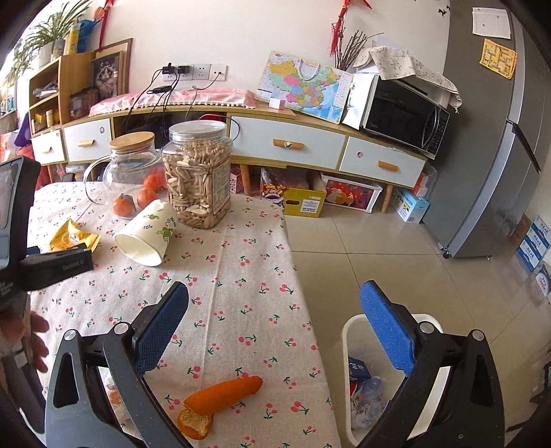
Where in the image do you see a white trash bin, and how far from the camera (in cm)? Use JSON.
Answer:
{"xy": [365, 386], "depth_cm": 35.5}

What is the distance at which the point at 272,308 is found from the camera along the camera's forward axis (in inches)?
9.41

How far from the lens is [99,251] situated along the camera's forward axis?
0.785 ft

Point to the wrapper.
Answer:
[74,236]

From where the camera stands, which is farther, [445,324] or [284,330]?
[445,324]

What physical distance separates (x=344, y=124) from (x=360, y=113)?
16.1 centimetres

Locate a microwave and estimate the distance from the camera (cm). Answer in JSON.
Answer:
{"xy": [403, 113], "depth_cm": 68.3}

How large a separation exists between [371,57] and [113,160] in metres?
0.887

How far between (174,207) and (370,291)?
0.305 meters

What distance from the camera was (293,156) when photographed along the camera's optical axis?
0.848 meters

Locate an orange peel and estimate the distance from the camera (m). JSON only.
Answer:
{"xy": [215, 401], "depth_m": 0.125}

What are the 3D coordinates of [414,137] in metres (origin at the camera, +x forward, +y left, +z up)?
(0.753, -0.631, 0.398)

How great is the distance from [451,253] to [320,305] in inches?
32.86

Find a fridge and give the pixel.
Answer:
(499, 138)

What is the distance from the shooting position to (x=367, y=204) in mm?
1054

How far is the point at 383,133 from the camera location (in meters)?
0.742

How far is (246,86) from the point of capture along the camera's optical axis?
0.876 meters

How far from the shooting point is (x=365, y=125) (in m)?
0.723

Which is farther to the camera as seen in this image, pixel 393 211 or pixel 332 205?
pixel 393 211

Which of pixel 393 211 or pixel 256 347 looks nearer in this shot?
pixel 256 347

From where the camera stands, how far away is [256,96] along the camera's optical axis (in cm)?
85.9

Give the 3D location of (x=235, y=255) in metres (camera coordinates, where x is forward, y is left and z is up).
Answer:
(0.287, 0.055, -0.042)

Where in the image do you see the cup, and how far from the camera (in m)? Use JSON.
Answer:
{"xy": [146, 232], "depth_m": 0.224}
